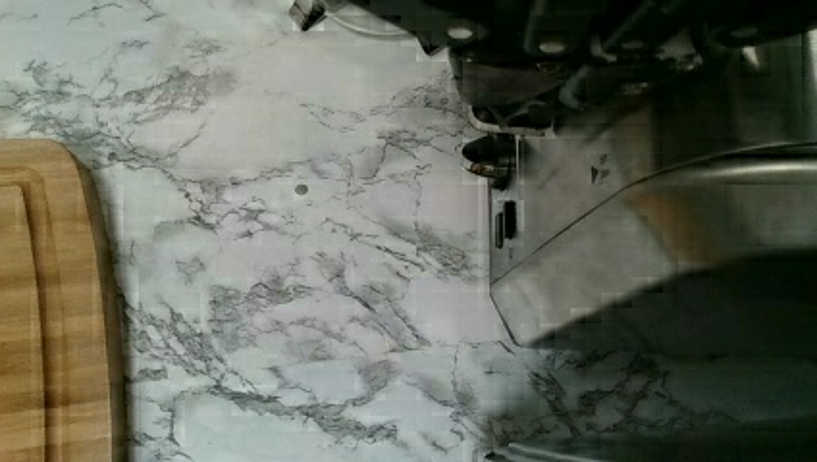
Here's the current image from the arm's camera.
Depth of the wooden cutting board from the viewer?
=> 251 millimeters
